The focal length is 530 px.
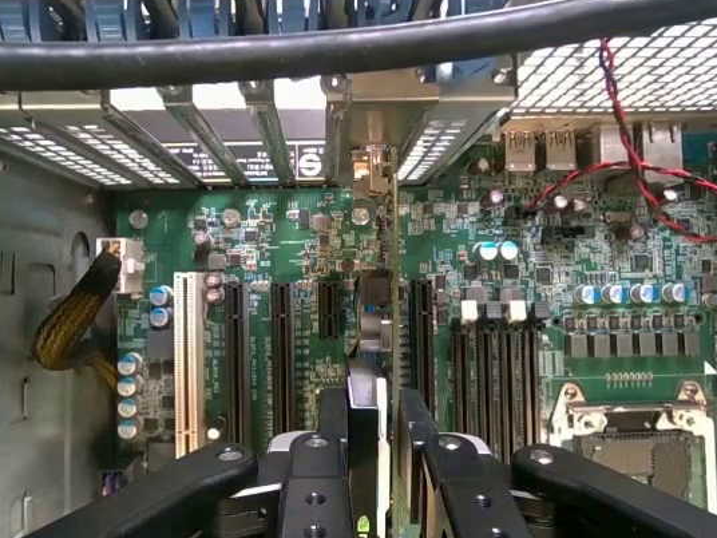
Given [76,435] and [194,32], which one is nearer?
[194,32]

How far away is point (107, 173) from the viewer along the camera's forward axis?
19.8 centimetres

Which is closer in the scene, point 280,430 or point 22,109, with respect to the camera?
point 22,109

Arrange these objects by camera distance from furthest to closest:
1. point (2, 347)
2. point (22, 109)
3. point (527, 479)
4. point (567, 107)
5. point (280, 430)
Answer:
1. point (280, 430)
2. point (567, 107)
3. point (2, 347)
4. point (22, 109)
5. point (527, 479)

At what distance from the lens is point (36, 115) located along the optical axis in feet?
0.422

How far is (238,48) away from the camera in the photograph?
8.8 cm

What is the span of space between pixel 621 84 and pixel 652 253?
102mm

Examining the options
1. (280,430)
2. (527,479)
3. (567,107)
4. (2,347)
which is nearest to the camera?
(527,479)

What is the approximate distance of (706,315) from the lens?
24.9cm

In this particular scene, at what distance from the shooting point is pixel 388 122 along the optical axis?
0.146 meters

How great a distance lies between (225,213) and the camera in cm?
23.7

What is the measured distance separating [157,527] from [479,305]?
0.172 m

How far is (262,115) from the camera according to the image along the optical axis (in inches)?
5.61

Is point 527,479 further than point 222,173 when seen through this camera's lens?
No

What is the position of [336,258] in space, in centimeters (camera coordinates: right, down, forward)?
(-1.0, -0.5, 23.9)

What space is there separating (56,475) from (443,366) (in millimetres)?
164

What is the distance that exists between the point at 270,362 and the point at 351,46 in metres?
0.169

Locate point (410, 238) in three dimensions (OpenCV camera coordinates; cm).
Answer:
(2.3, -1.4, 24.2)

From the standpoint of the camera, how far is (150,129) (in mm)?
149

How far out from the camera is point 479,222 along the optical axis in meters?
0.244

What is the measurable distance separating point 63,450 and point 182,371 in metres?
0.053

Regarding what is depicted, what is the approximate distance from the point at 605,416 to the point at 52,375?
23.4 centimetres

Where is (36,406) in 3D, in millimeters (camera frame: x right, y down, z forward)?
(-115, 49, 181)
